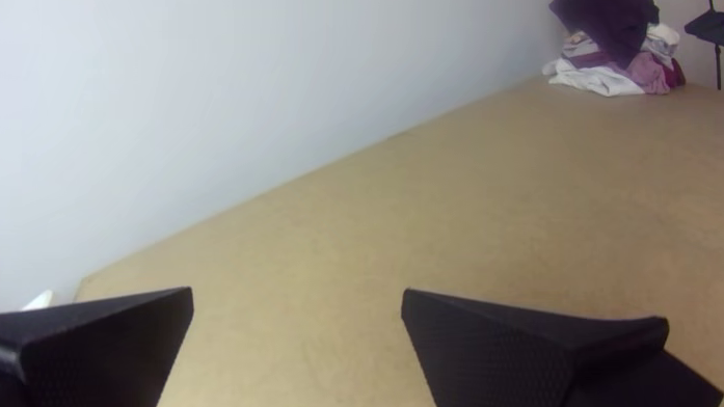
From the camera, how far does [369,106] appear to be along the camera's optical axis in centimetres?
72.7

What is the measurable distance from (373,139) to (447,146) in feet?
1.063

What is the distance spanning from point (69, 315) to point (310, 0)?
0.688 meters

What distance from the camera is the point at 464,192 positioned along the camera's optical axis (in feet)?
1.125

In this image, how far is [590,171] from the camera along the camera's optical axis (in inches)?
12.45

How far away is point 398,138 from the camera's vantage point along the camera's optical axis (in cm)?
52.3

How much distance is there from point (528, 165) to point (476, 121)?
0.551 feet

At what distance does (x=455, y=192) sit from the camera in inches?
13.70

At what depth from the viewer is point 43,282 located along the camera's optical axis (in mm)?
510

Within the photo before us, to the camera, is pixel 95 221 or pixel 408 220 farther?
pixel 95 221

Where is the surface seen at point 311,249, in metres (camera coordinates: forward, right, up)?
(0.330, -0.047, -0.043)

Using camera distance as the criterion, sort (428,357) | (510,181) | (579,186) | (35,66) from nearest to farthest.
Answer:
(428,357), (579,186), (510,181), (35,66)

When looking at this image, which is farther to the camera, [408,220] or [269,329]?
[408,220]

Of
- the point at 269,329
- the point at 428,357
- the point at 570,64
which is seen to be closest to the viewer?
the point at 428,357

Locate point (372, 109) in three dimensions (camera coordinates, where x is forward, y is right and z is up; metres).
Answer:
(0.733, 0.025, 0.195)

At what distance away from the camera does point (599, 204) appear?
27.0cm

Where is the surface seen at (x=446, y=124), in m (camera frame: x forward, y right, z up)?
(0.528, 0.131, 0.119)

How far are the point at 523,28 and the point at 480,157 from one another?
72.6 cm

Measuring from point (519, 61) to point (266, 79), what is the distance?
71.3 centimetres

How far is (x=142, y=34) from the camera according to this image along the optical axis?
1.589ft

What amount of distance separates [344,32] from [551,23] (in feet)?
2.429

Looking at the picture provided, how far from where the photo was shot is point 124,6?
449 mm

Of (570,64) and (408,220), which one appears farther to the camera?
(570,64)
